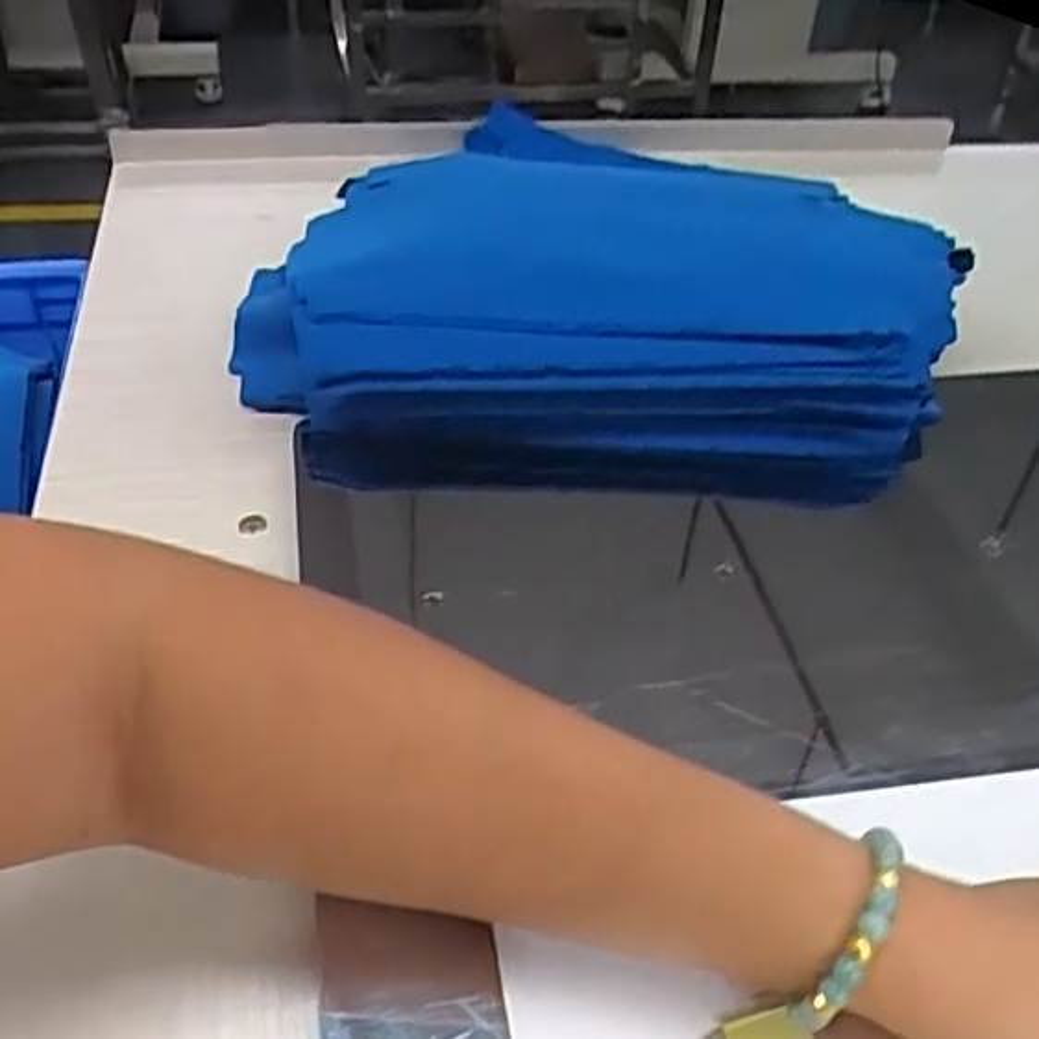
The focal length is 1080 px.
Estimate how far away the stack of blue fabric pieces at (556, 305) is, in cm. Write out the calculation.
Opposite edges: (239, 305), (955, 337)
True span ≈ 35.8 cm
Span in the image = √((955 - 239)² + (337 - 305)²) = 717 px
Depth = focal length × true span / span in the image = 1080 × 35.8 / 717 = 53.9 cm
